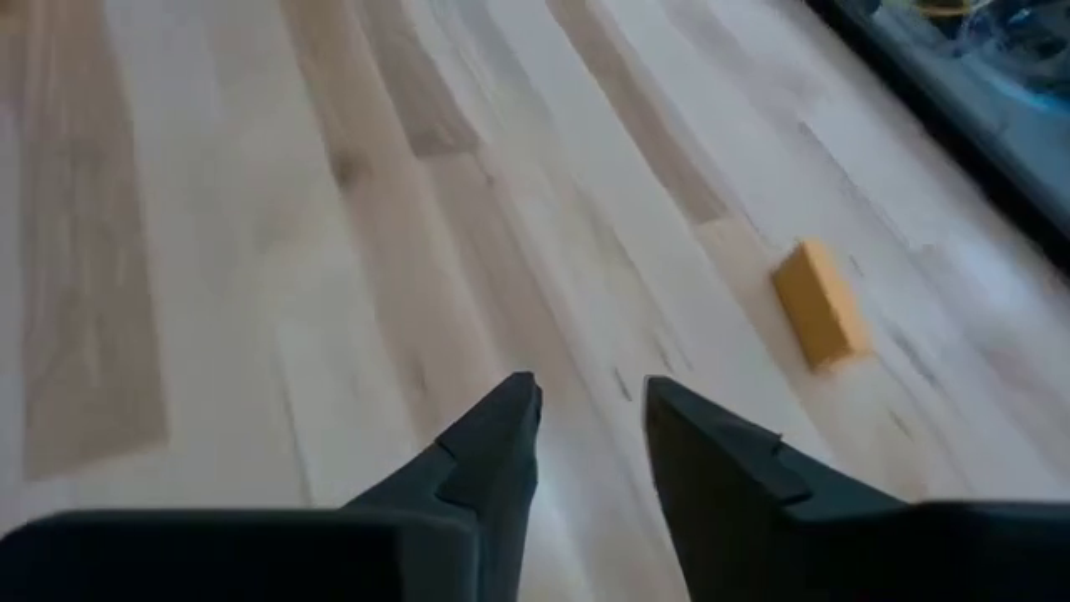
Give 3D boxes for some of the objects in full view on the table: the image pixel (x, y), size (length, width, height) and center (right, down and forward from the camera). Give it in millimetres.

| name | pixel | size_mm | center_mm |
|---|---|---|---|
| orange wooden block | [825, 316] | [60, 21, 28] | [144, 4, 276] |

